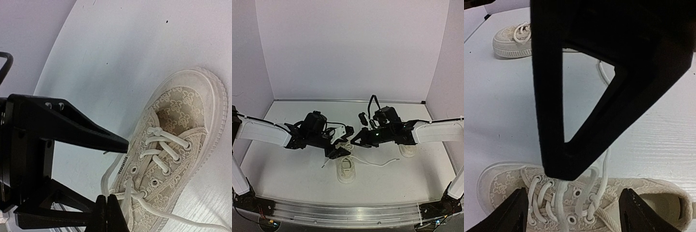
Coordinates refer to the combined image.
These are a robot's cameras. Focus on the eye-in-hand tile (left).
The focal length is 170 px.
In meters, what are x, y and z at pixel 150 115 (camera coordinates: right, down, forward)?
(0.039, 0.000, 0.187)

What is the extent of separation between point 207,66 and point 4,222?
1.008 m

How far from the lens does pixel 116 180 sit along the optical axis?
179 mm

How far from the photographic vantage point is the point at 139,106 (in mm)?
259

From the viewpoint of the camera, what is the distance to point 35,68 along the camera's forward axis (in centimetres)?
55.9

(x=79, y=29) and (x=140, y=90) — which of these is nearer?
(x=140, y=90)

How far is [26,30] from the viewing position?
1.558 ft

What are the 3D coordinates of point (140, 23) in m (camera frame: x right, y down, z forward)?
(0.049, -0.178, 0.288)

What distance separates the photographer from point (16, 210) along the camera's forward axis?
4.04 inches

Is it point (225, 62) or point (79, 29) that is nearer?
point (225, 62)

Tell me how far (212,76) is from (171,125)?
0.230 ft

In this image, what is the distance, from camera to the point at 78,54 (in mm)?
411

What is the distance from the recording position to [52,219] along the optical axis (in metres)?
0.108

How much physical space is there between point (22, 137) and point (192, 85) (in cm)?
16.1

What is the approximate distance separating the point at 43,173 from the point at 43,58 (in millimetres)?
536

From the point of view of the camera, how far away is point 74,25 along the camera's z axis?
47.2 cm

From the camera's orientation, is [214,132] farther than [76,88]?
No
